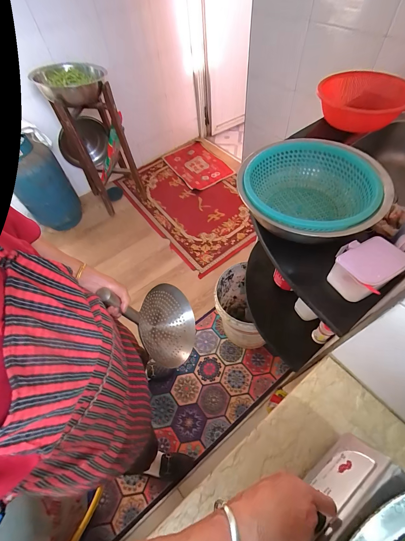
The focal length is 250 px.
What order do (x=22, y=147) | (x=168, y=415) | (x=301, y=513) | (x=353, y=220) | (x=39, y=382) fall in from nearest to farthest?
(x=39, y=382), (x=301, y=513), (x=353, y=220), (x=168, y=415), (x=22, y=147)

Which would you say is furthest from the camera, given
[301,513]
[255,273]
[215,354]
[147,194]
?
[147,194]

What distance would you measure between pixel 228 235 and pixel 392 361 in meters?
1.301

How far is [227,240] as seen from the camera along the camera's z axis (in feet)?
5.364

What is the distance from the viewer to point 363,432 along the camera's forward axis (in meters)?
0.477

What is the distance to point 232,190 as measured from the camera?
190.9 centimetres

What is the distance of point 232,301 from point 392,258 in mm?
896

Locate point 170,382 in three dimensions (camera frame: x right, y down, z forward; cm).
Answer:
(-15.0, 52.8, 117.3)

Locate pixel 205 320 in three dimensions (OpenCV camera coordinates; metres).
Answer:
(0.015, 0.268, 1.329)

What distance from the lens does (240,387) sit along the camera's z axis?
1.131 m

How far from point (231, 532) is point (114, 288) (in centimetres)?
43.8

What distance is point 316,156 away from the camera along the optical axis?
0.676m

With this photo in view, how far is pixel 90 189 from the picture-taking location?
1.927 metres

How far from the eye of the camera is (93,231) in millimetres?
1908

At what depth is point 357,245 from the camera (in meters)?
0.509

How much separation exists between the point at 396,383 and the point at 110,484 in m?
1.096

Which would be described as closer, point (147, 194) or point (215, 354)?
point (215, 354)

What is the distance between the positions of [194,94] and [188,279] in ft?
5.088

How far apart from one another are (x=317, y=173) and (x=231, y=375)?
91.1cm

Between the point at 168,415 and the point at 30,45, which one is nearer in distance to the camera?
the point at 168,415

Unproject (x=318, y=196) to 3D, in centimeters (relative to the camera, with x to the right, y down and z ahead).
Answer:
(32.3, -20.4, 69.2)

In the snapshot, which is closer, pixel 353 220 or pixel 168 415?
pixel 353 220

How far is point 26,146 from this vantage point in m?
1.438
